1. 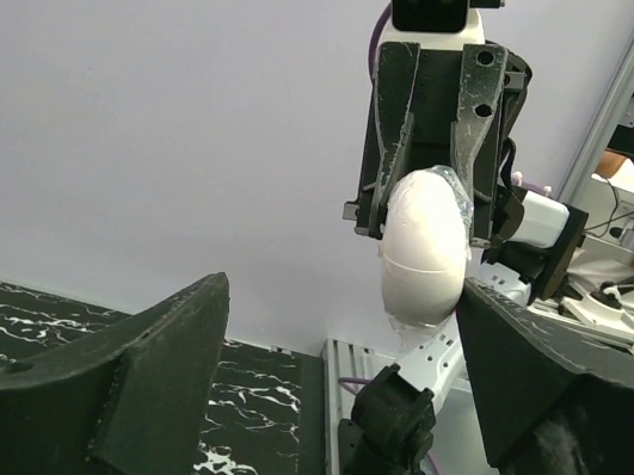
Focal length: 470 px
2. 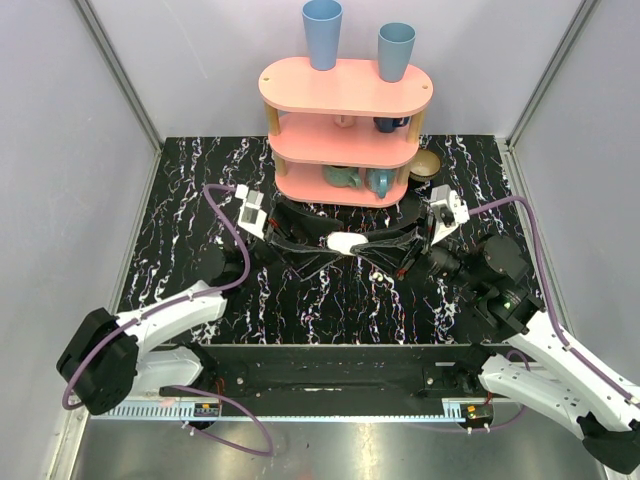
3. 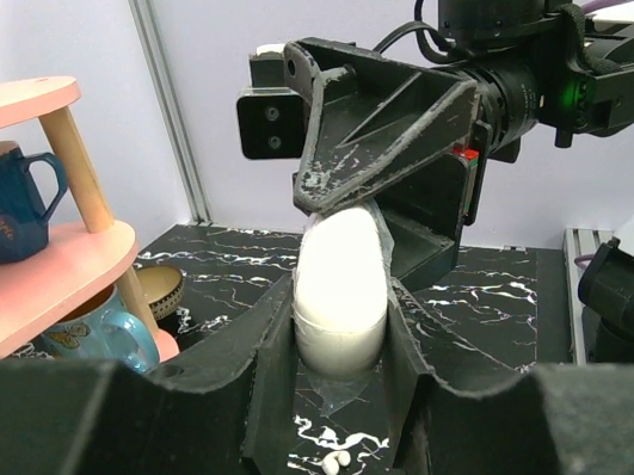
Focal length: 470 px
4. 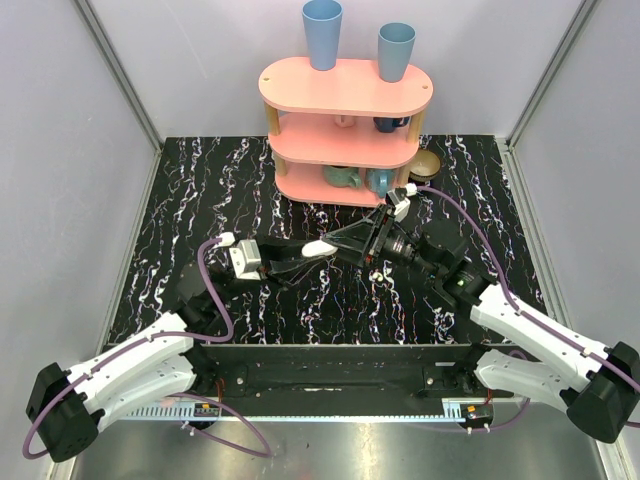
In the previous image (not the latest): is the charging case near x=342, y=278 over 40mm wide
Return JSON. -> {"result": false}
